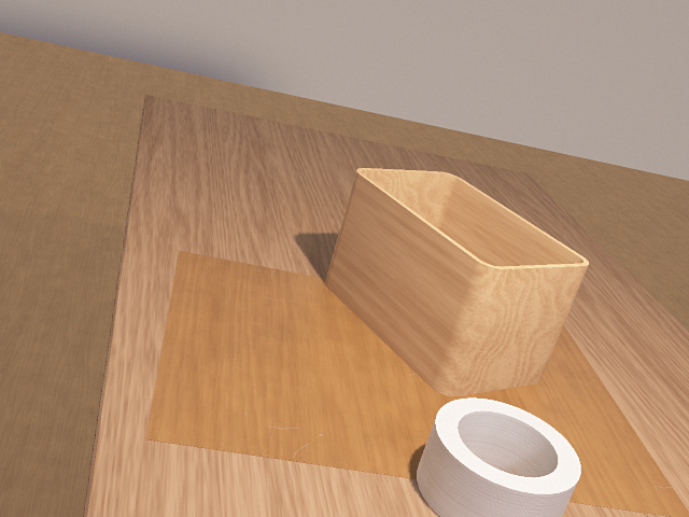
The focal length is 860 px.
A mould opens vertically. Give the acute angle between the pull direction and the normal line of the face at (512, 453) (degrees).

90 deg

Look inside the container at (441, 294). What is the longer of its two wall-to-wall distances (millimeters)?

206mm

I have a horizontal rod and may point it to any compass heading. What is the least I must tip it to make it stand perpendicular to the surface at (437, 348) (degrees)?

0 deg

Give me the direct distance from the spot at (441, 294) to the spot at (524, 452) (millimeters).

157mm

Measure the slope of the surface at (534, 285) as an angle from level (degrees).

90 deg

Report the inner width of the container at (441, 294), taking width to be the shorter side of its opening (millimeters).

126mm

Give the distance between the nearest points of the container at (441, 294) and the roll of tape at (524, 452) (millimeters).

74mm

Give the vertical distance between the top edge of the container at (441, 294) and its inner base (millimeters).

123mm

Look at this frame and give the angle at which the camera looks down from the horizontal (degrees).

23 deg

